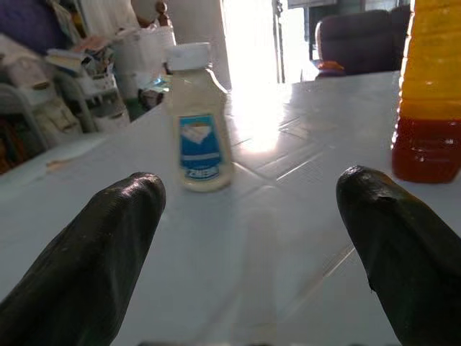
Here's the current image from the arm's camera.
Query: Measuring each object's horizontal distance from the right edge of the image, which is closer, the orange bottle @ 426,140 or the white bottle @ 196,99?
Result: the orange bottle
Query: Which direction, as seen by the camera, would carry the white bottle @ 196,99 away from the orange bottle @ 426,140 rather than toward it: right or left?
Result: left
